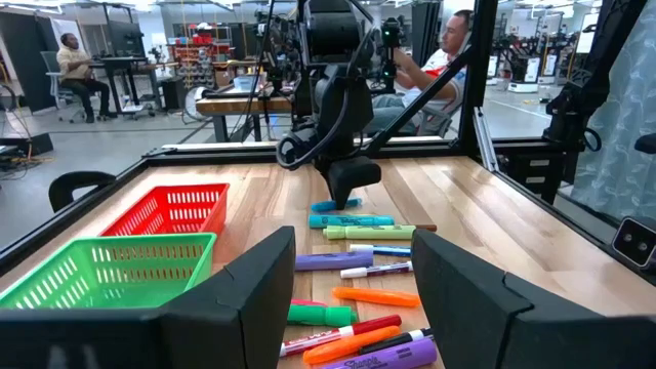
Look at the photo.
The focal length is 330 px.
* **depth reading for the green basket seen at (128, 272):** 36 centimetres
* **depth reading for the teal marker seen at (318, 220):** 47 centimetres
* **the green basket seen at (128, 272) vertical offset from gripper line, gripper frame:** 15 centimetres down
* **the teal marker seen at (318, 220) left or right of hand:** left
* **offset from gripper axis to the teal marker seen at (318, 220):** 3 centimetres to the left, then 15 centimetres down
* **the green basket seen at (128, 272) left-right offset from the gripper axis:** 23 centimetres to the left
